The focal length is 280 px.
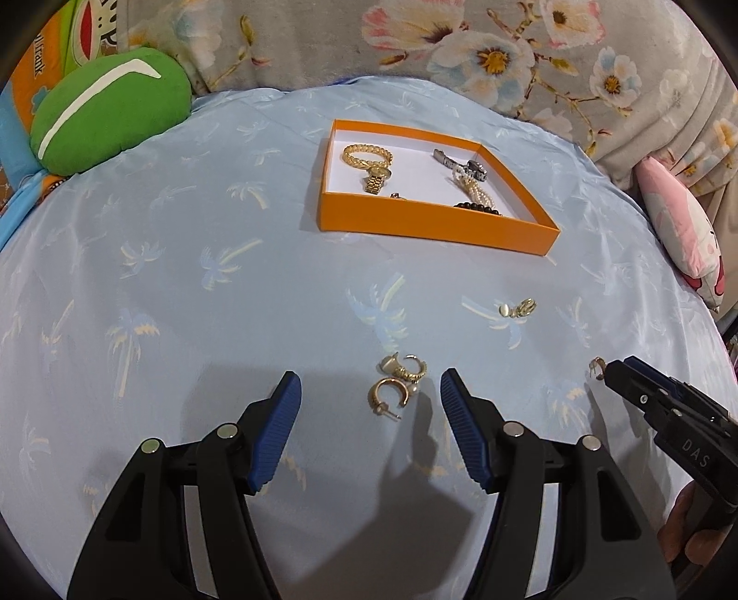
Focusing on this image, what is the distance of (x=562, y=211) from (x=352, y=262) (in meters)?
0.328

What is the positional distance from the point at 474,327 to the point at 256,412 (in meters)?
0.130

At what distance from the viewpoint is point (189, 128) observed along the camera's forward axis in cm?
31.9

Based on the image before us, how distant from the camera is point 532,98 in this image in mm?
422

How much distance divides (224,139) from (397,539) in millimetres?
431

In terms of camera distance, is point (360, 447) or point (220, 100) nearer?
point (360, 447)

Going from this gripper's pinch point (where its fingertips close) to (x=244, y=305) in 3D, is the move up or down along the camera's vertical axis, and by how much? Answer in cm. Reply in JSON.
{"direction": "up", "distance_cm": 3.1}

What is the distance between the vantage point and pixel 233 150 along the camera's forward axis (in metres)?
0.280

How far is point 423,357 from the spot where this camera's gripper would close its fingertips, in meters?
0.032

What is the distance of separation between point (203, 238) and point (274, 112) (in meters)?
0.296

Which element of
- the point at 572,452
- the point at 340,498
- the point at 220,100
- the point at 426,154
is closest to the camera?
the point at 572,452

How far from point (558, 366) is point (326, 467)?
152mm

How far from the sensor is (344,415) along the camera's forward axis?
0.120 meters

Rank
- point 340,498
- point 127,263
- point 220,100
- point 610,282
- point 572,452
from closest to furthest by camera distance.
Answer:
1. point 572,452
2. point 340,498
3. point 127,263
4. point 610,282
5. point 220,100

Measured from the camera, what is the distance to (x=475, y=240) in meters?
0.212

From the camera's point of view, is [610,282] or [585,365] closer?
[585,365]

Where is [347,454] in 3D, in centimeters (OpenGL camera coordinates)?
(-0.9, -6.6, -10.8)

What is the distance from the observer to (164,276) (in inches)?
5.94

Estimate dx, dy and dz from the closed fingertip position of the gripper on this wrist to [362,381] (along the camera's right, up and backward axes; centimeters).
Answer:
(-0.3, -0.4, -0.1)

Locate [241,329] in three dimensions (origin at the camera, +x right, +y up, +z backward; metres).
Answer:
(-0.067, -0.016, -0.138)

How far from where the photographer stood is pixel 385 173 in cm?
24.8

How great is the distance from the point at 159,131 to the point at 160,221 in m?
0.328

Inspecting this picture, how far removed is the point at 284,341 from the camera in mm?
139

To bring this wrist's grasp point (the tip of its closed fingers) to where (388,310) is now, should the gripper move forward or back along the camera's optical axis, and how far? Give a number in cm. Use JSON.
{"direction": "forward", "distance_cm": 3.1}

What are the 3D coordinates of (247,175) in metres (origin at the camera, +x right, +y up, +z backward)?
(-0.119, 0.122, -0.242)

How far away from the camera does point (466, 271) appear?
0.638ft

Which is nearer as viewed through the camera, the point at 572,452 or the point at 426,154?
the point at 572,452
